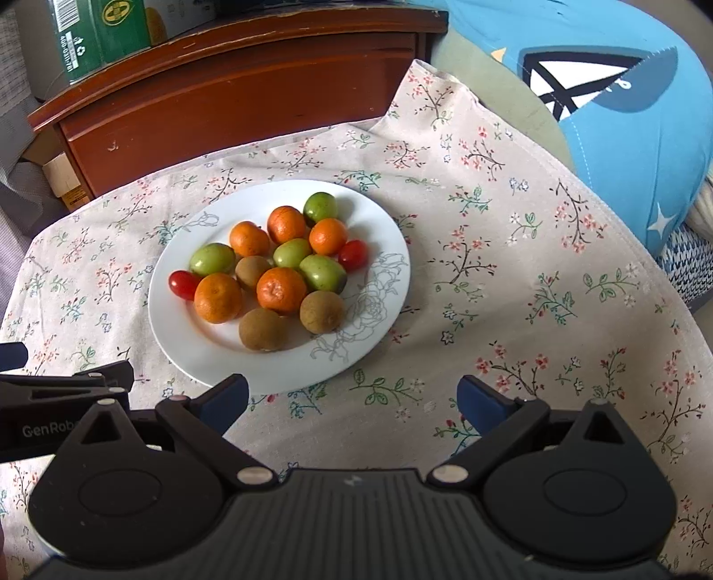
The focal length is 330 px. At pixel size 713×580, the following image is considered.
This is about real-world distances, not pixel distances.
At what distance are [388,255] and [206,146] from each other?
268 millimetres

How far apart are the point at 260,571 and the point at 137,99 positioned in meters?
0.404

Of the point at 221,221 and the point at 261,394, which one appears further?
the point at 221,221

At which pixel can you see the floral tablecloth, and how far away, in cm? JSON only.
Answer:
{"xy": [512, 277], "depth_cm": 24.7}

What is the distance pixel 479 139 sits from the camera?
26.5 cm

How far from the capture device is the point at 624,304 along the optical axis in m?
0.173

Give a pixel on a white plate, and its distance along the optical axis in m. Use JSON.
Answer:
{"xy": [383, 249], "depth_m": 0.252}

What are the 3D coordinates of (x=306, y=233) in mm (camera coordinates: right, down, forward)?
(-36, -54, 261)

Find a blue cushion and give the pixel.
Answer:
[624,97]

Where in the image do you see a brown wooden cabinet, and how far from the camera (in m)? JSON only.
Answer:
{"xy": [240, 97], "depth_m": 0.303}

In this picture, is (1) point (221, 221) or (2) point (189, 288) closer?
(2) point (189, 288)

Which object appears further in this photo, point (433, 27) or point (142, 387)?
point (433, 27)

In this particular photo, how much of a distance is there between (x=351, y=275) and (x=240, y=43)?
257 millimetres

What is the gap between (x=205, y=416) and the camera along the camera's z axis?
0.094 meters

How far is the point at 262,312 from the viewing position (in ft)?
0.663

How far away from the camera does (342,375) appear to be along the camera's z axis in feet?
0.674

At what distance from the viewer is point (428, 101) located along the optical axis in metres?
0.304

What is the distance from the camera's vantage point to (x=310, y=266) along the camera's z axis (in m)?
0.223

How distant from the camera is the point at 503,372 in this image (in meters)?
0.201

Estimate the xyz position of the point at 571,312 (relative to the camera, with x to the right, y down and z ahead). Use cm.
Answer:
(17.0, 1.0, 21.5)

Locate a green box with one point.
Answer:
(97, 31)

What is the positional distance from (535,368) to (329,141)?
0.321m
